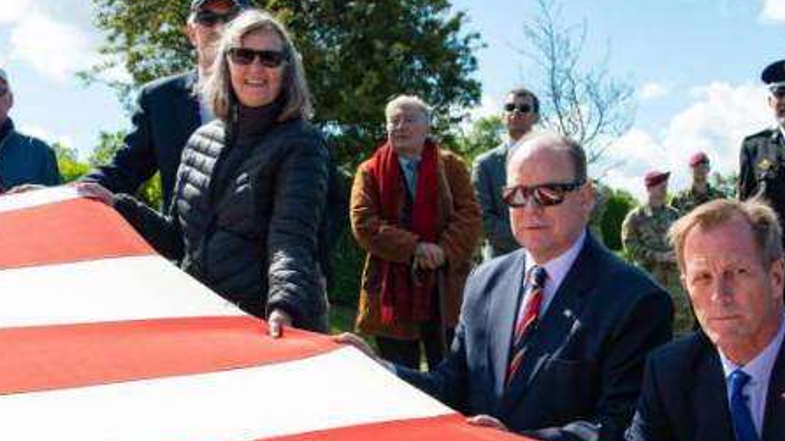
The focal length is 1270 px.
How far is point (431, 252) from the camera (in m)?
4.595
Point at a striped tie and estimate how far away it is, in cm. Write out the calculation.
Position in the image: (527, 320)
Endpoints: (508, 383), (541, 267)
Span in the image = sqrt((541 - 508)^2 + (383 - 267)^2) = 121 px
Actual span ≈ 26.0 cm
Distance from the camera = focal length * actual span / span in the image = 1270 * 26.0 / 121 = 272.9 cm
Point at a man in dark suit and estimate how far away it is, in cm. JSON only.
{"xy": [770, 403], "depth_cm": 239.0}
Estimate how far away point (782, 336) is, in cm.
241.6
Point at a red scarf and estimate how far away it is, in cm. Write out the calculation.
Position in the image: (422, 224)
Endpoints: (410, 320), (425, 141)
Span in the image = sqrt((425 - 410)^2 + (320 - 141)^2) = 180 px
Actual span ≈ 66.8 cm
Distance from the camera = focal length * actual span / span in the image = 1270 * 66.8 / 180 = 471.3 cm
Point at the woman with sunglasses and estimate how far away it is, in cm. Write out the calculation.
Position in the image: (248, 185)
Endpoints: (248, 13), (269, 332)
Span in the image = sqrt((269 - 248)^2 + (332 - 13)^2) = 320 px
Actual span ≈ 75.2 cm
Distance from the camera = focal length * actual span / span in the image = 1270 * 75.2 / 320 = 298.4 cm
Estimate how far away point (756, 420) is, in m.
2.438
